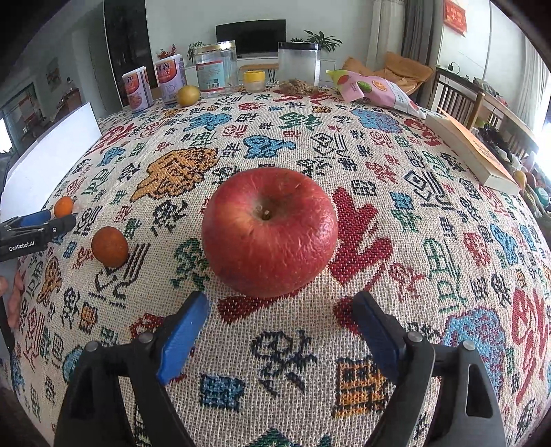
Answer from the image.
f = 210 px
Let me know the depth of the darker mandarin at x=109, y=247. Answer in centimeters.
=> 11.6cm.
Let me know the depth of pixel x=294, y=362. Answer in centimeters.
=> 9.9cm.
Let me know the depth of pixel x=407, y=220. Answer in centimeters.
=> 15.5cm.
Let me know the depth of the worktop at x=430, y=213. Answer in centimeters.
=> 15.9cm.
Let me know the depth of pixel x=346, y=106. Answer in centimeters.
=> 32.2cm.
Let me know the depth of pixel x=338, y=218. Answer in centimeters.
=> 15.9cm.
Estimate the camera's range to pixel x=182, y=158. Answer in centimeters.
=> 21.6cm.
